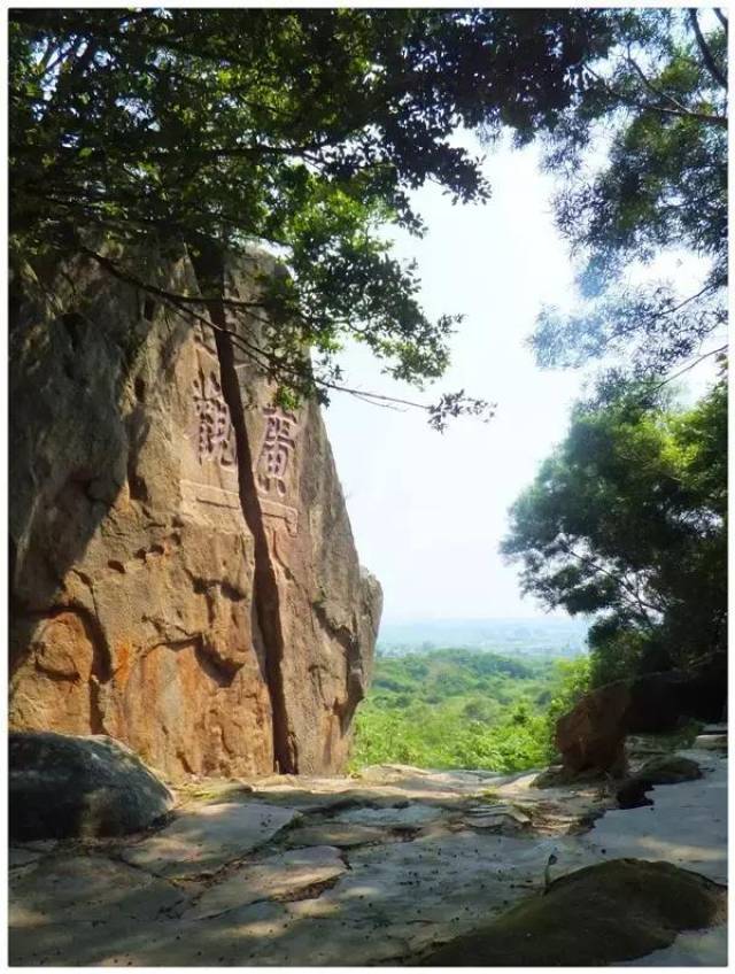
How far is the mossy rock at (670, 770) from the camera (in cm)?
450.8
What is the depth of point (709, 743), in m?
5.438
